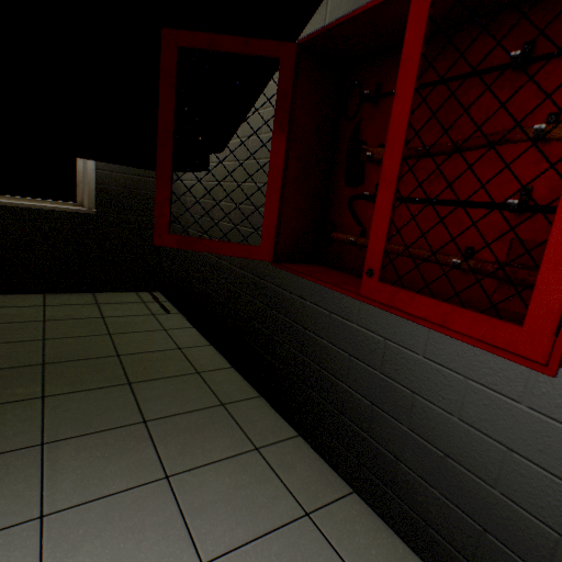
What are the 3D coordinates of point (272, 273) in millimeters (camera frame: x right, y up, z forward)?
(-51, 46, 2426)

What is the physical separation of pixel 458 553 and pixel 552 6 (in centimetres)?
188

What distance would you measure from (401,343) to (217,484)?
1.13 meters

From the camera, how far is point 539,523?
1047 mm

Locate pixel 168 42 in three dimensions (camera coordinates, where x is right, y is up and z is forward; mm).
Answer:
(-512, 1096, 1688)

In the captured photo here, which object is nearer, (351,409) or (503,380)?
(503,380)

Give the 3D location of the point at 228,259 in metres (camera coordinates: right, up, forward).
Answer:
(-0.44, 0.18, 3.04)

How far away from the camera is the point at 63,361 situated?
277 cm

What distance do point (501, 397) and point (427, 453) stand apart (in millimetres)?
422

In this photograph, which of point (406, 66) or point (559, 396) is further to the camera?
point (406, 66)

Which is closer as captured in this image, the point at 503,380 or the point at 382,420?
the point at 503,380

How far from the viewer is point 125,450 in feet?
6.21

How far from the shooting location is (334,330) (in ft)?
6.18

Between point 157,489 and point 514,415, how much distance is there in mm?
1559

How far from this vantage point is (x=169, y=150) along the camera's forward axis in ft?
5.83

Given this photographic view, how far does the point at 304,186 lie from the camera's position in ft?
5.97

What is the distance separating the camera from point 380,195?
1218 mm

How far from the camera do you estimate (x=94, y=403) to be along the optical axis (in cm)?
228

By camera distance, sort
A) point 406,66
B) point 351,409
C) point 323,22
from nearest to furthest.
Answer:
1. point 406,66
2. point 351,409
3. point 323,22

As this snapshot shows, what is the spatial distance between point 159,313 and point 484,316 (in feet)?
12.3

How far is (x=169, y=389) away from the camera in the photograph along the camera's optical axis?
8.33 ft

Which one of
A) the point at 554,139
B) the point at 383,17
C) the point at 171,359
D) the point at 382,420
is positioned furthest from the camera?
the point at 171,359

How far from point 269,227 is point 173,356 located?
1.80m
